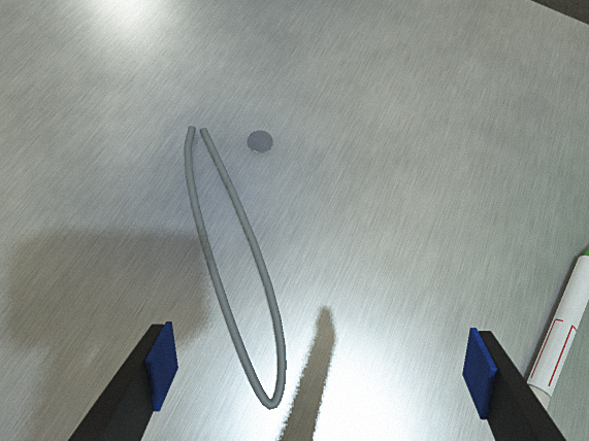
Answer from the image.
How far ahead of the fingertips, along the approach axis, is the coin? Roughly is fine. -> 19 cm
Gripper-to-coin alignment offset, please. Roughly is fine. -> 4 cm left / 1 cm up
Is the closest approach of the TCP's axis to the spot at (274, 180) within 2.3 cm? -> No
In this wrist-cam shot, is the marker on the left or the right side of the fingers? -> Right
